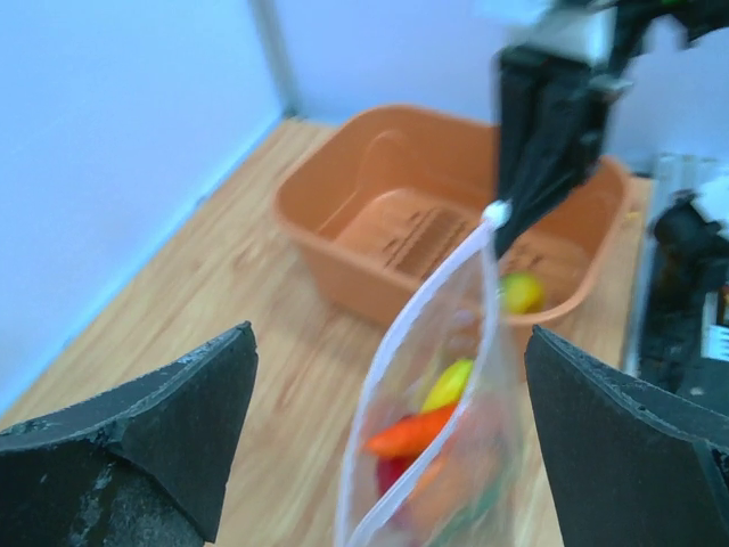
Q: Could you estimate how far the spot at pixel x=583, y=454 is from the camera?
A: roughly 10.2 cm
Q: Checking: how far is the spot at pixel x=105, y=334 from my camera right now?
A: roughly 72.2 cm
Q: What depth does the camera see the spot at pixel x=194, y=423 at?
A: roughly 10.5 cm
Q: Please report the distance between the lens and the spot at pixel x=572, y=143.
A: roughly 29.5 cm
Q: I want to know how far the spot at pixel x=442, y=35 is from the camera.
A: roughly 81.9 cm
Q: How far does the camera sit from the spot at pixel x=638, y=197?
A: roughly 73.4 cm
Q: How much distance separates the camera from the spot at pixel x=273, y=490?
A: roughly 53.8 cm
